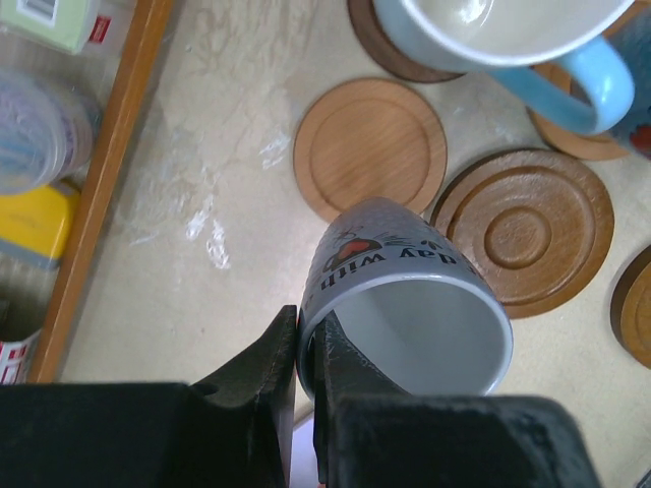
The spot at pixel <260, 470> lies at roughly 6 cm from the camera.
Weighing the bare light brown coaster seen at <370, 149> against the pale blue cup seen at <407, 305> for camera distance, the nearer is the pale blue cup.
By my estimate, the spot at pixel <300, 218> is 25 cm from the camera.
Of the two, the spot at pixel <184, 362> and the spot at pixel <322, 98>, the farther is the spot at pixel <184, 362>.
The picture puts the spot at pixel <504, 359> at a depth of 13 cm.
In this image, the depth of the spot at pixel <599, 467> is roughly 31 cm.
